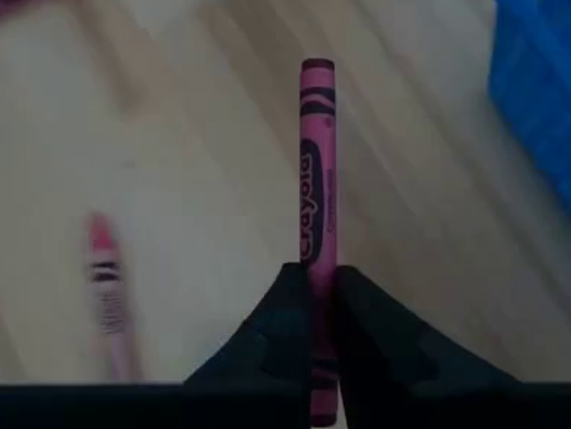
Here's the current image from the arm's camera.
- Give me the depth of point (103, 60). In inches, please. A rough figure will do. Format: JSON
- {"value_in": 7}
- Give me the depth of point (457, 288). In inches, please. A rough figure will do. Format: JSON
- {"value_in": 6}
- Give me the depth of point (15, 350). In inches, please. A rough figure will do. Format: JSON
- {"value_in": 6}
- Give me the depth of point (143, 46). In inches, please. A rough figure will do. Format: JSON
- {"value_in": 7}
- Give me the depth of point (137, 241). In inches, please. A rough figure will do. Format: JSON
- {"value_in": 6}
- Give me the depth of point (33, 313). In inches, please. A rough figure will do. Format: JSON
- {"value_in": 6}
